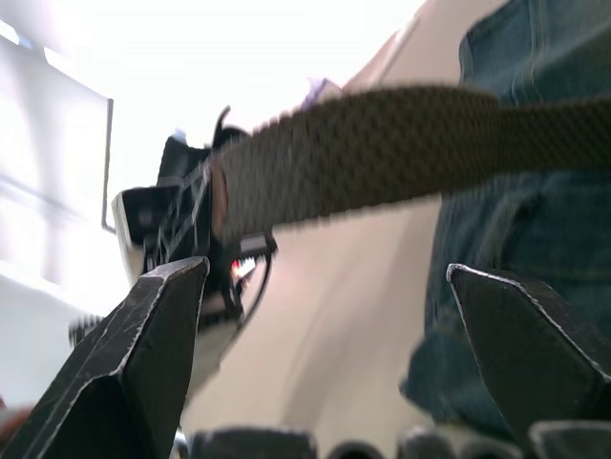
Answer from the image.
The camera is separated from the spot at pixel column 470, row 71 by 12.9 in.
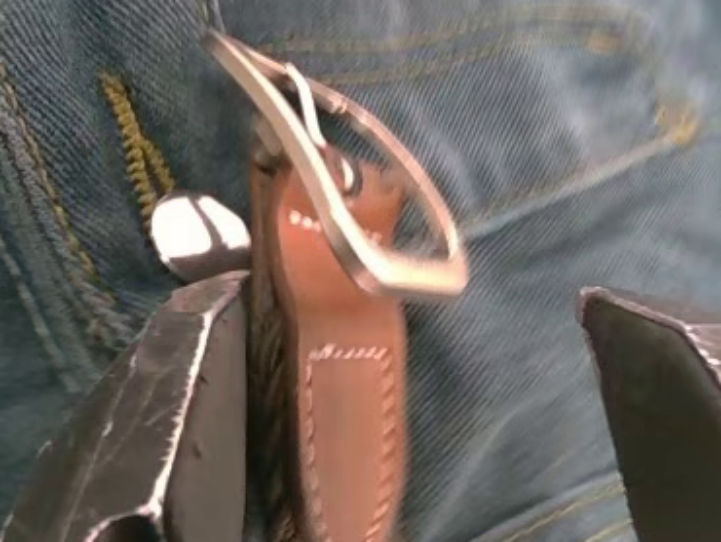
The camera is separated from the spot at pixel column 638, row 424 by 3.4 in.
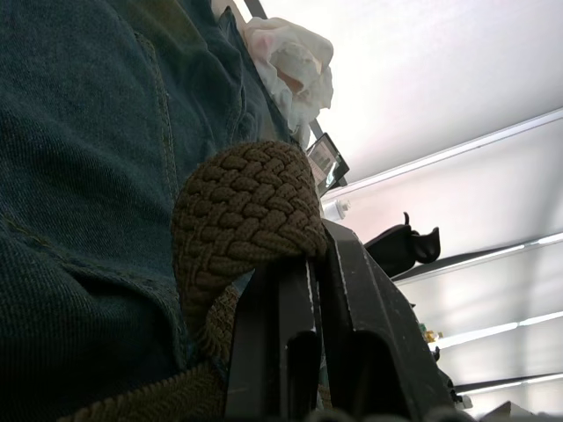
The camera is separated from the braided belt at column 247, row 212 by 2.9 in.
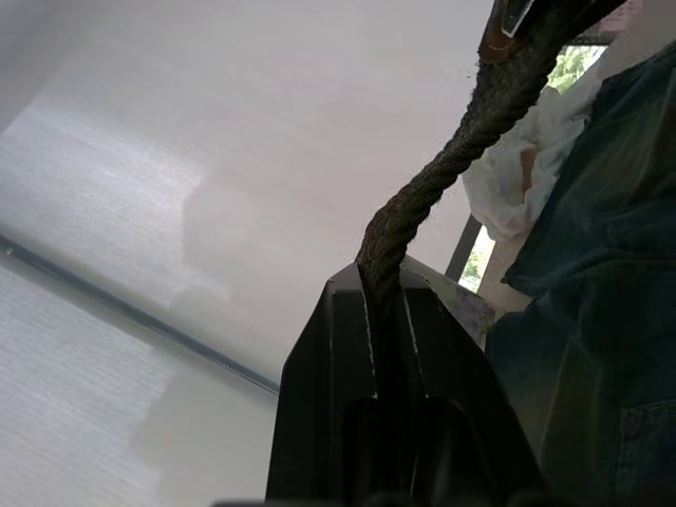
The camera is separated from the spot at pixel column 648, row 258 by 10.9 in.
